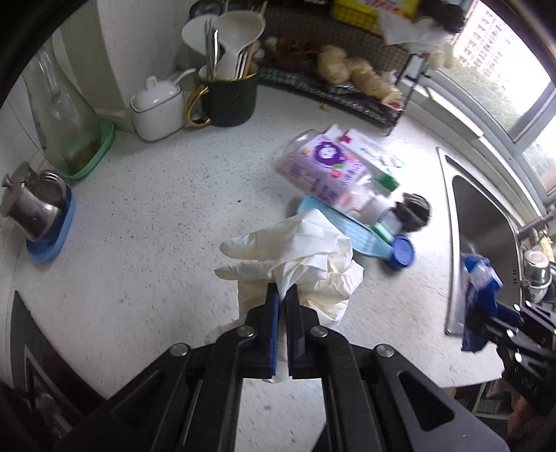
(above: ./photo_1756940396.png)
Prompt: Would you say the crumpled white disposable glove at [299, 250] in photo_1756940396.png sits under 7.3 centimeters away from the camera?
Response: No

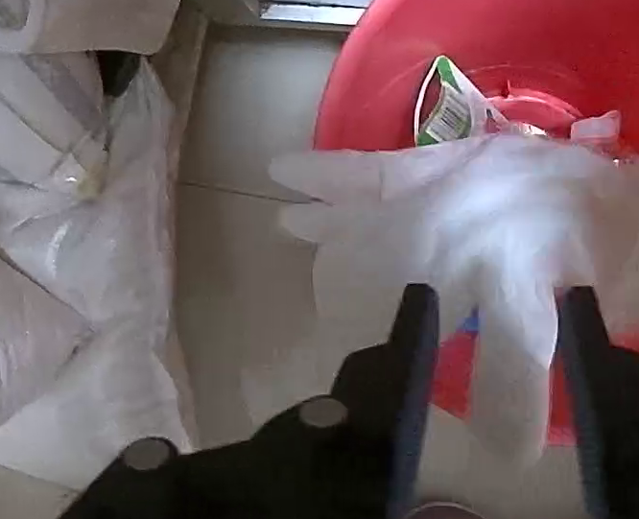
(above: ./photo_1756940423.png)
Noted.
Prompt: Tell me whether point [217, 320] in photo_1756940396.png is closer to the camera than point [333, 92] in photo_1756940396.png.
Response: Yes

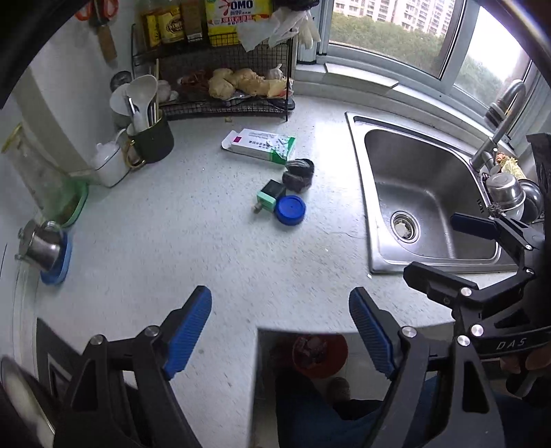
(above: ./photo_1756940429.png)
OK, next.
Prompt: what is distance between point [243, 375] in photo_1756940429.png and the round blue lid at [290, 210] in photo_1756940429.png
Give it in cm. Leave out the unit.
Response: 23.9

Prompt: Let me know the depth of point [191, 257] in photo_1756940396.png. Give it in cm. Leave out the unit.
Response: 21.9

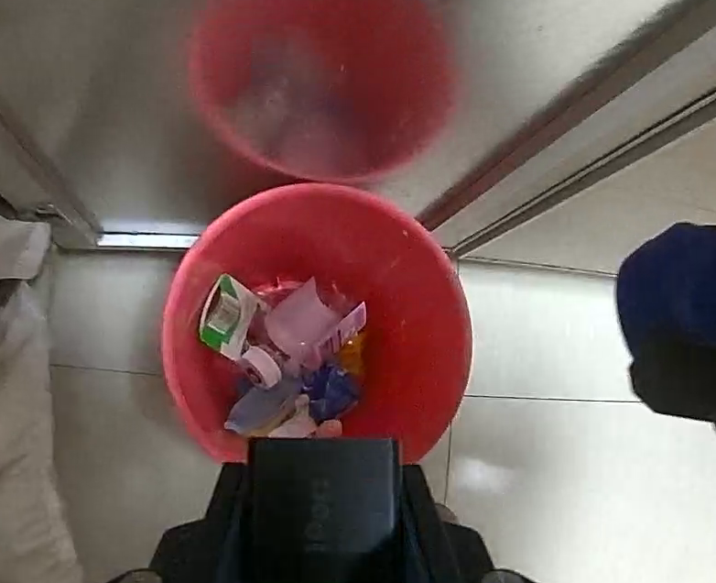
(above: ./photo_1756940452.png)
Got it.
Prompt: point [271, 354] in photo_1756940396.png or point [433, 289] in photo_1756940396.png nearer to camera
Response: point [271, 354] in photo_1756940396.png

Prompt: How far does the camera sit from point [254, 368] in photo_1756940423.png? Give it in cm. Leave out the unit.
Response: 41.6

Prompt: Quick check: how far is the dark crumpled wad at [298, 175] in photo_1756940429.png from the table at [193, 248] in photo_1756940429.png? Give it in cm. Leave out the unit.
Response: 19.6

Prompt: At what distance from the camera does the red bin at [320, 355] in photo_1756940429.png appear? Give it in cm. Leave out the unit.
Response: 80.3

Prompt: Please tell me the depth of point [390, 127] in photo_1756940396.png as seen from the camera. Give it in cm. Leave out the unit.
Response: 35.3

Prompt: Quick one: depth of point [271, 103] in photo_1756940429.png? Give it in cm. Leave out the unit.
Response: 41.1

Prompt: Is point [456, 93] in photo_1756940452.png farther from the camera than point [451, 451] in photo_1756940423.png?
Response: No

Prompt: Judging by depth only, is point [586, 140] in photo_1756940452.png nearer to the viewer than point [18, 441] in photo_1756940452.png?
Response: Yes

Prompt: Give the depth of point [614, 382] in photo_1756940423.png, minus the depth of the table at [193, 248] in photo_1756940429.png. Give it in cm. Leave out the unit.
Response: -21.7

